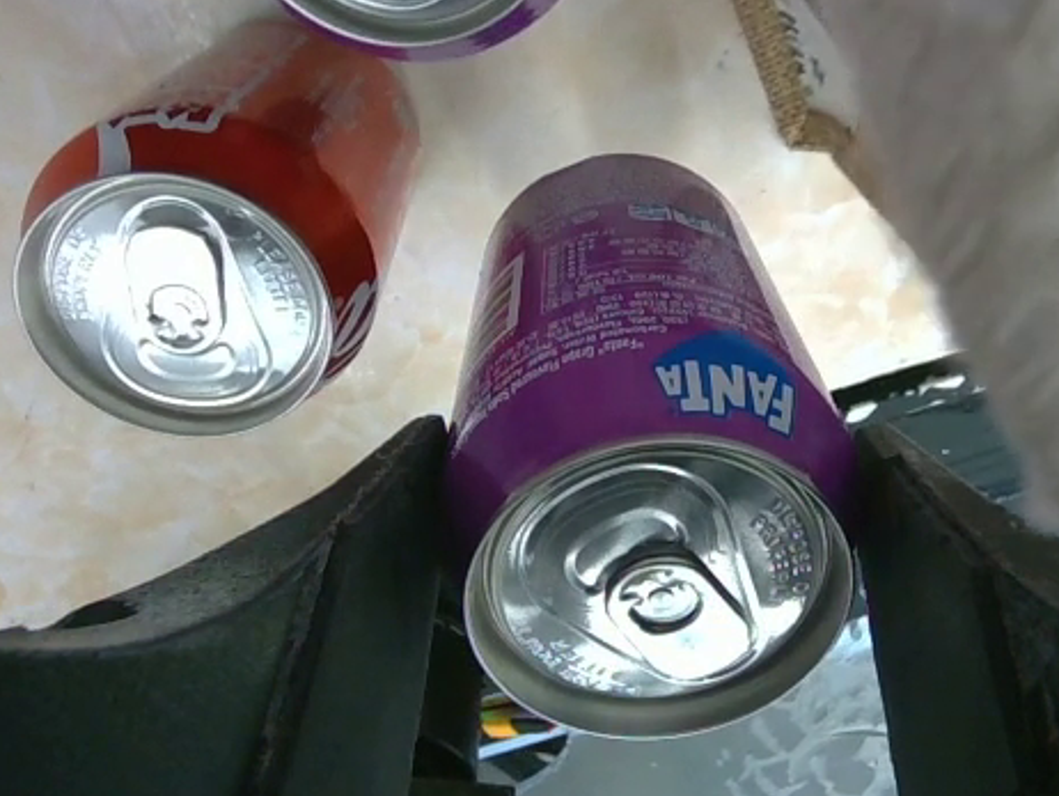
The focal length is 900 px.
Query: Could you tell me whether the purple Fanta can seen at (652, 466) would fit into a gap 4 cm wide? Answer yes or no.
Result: no
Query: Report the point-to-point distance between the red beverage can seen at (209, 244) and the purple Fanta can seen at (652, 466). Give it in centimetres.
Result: 9.3
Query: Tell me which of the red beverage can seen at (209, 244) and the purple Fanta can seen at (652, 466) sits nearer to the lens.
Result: purple Fanta can
